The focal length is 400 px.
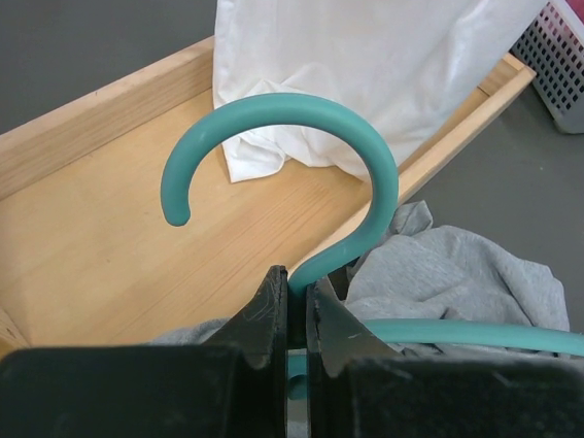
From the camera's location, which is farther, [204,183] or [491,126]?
[491,126]

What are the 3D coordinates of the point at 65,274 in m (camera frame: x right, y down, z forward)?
(-0.174, 0.043, 0.307)

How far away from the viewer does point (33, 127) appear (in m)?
0.307

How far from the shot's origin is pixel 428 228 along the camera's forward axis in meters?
0.373

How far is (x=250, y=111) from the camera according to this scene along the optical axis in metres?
0.086

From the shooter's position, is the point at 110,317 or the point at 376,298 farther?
the point at 110,317

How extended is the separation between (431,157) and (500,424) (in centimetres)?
35.4

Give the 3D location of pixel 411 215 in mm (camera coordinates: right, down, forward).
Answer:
(109, -3, 367)

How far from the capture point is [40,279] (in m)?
0.302

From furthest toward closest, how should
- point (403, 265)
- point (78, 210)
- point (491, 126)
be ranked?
point (491, 126) → point (78, 210) → point (403, 265)

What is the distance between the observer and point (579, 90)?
427mm

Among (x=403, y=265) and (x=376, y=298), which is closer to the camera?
(x=376, y=298)

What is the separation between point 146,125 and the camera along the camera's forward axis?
381 mm

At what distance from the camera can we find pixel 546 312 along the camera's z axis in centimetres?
31.5

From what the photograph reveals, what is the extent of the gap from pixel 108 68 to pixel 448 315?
0.393 metres

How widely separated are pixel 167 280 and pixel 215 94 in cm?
17.2

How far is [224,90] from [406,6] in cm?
17.8

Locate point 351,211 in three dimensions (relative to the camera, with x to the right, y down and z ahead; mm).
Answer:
(55, -7, 374)

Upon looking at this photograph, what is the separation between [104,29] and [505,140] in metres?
0.463

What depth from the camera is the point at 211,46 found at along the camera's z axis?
14.71 inches

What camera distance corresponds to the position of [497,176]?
0.431 metres

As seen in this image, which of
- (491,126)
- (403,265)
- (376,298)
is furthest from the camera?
(491,126)

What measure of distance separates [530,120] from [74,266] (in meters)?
0.513
